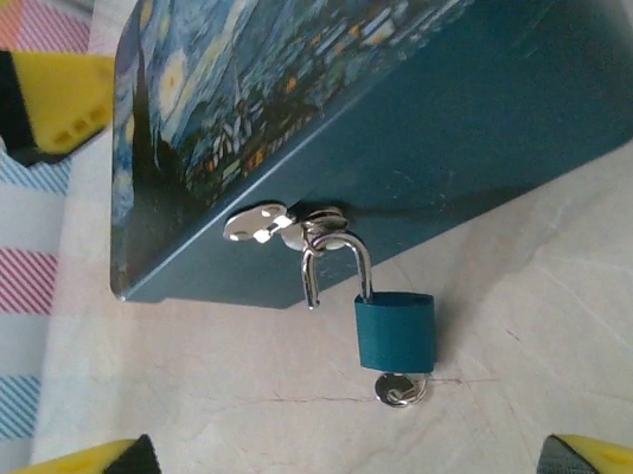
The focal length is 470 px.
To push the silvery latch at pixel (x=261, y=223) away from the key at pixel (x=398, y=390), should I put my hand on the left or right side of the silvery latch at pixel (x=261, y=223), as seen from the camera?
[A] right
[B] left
[A] right
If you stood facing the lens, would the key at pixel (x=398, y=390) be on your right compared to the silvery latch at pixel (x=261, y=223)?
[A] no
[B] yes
[A] no
